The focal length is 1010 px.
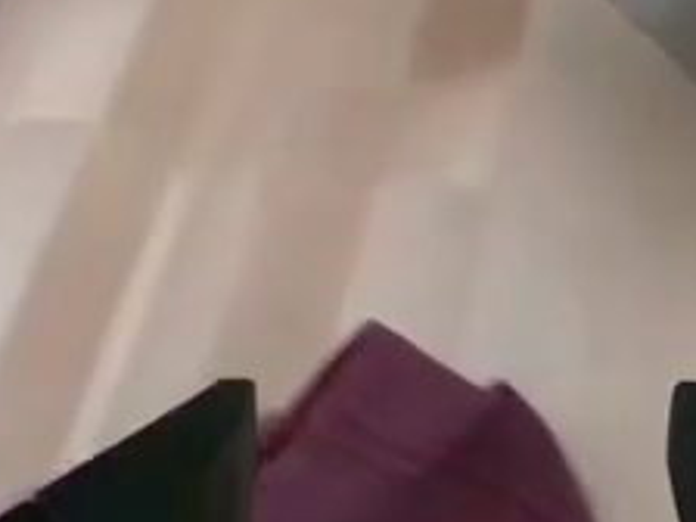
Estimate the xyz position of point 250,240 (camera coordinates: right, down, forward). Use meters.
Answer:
(-0.041, -0.008, 0.425)

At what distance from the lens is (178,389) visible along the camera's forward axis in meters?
0.395

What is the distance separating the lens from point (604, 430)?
351 millimetres

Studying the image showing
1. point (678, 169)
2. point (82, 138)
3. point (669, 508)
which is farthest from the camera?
point (82, 138)

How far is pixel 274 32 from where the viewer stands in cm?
48.5

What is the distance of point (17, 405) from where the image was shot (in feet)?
1.337

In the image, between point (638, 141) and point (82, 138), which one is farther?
point (82, 138)

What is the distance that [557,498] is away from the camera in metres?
0.325

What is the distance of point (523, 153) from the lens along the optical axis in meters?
0.418

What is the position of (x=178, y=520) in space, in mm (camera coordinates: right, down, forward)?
(-13, 20, 80)

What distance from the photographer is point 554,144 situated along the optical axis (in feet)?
1.368

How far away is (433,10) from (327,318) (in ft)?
0.539

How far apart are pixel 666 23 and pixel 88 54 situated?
27.7 cm

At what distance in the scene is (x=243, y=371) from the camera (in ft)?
1.291

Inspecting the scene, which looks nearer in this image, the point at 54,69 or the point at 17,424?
the point at 17,424

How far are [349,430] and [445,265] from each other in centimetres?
9.7

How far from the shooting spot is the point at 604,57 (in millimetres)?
434

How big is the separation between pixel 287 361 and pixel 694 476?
30.0 cm

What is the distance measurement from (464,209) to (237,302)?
0.100m

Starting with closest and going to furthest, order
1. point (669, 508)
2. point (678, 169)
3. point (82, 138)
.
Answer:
point (669, 508) → point (678, 169) → point (82, 138)

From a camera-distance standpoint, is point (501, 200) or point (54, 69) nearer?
point (501, 200)

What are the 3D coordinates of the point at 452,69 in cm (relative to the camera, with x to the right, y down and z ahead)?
(4.7, -8.6, 45.0)

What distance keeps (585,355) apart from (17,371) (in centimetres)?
22.8
